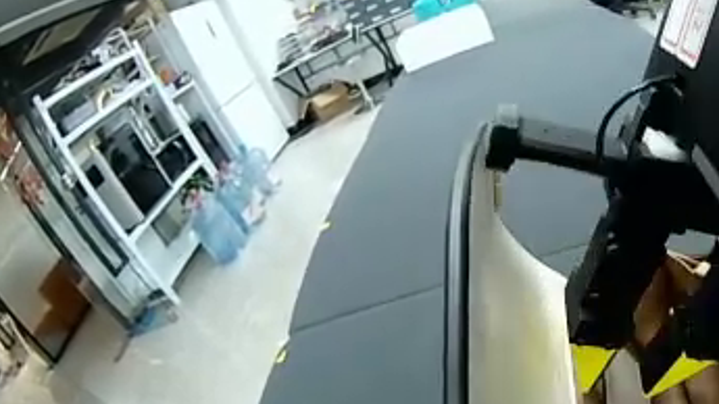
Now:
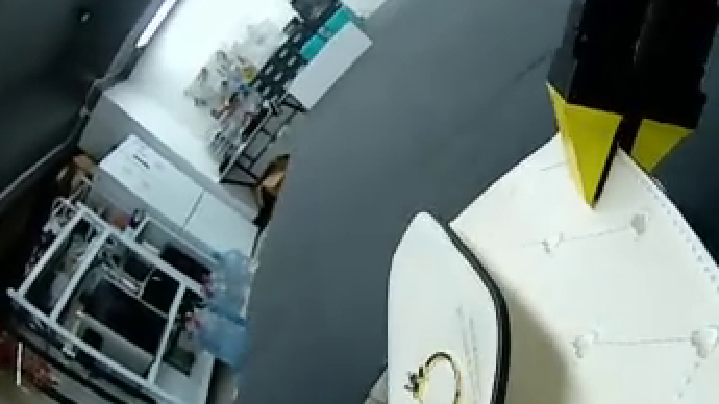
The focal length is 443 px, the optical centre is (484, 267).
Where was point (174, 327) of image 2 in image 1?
[174, 198]
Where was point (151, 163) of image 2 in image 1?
[218, 33]
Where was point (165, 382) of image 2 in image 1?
[144, 245]
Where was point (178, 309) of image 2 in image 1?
[185, 182]
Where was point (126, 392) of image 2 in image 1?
[104, 240]
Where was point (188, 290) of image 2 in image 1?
[202, 169]
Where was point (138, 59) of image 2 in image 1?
out of view
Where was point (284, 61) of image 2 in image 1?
out of view
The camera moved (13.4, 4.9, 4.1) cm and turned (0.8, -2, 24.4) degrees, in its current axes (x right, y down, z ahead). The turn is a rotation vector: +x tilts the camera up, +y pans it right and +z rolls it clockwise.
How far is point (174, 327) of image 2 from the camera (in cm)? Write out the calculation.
In image 1: (174, 198)
Lens distortion: too large to triangulate
Estimated depth ≈ 299.9 cm
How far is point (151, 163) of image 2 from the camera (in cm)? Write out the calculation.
In image 1: (218, 33)
Lens distortion: too large to triangulate
Estimated depth ≈ 358.7 cm
